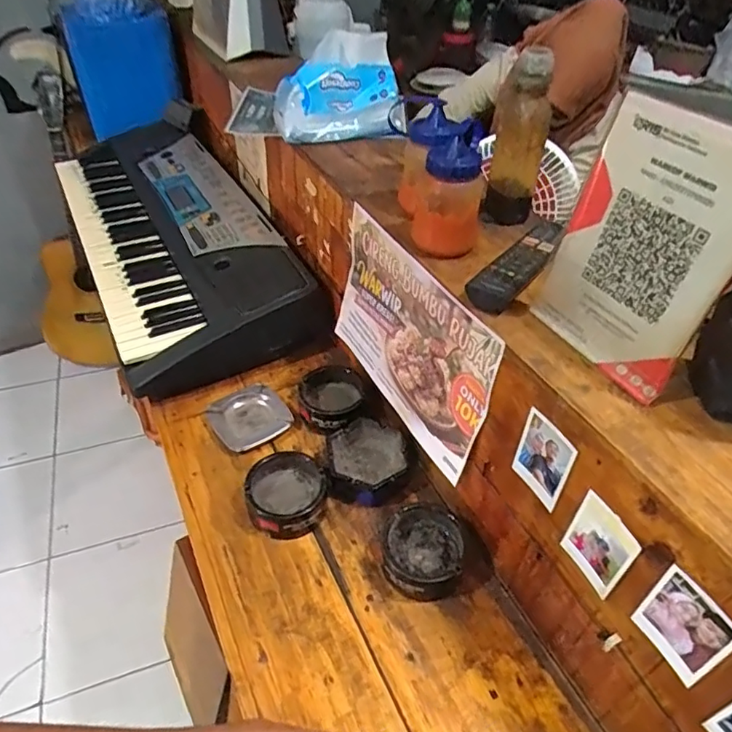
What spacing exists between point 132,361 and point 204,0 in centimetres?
118.6

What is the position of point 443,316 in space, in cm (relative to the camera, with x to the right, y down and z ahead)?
(8.6, -5.5, 61.2)

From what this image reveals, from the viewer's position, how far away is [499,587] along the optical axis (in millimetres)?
646

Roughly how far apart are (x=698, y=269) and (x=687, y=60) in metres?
1.90

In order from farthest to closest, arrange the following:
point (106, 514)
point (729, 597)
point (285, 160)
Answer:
1. point (106, 514)
2. point (285, 160)
3. point (729, 597)

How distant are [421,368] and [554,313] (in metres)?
0.19

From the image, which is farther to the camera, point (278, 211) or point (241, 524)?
point (278, 211)

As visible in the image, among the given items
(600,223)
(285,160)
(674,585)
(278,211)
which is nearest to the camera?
(674,585)

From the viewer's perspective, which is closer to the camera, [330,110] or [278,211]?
[330,110]

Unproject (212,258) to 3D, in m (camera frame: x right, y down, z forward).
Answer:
(-0.280, -0.195, 1.001)

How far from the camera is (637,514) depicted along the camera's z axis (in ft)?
1.39

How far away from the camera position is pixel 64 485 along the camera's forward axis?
1900 mm

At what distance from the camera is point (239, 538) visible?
26.92 inches

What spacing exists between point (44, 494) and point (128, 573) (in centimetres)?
43.7

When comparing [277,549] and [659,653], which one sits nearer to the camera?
[659,653]

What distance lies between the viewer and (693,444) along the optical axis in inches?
17.10

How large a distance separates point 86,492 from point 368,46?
171.5 centimetres

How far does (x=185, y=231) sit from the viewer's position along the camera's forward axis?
1084mm

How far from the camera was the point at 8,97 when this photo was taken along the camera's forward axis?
175.8 centimetres

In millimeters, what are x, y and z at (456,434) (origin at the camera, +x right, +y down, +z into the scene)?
(105, 79, 637)

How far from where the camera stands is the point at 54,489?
6.175 ft

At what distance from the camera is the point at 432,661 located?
591 mm

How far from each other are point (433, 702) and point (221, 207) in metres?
0.93
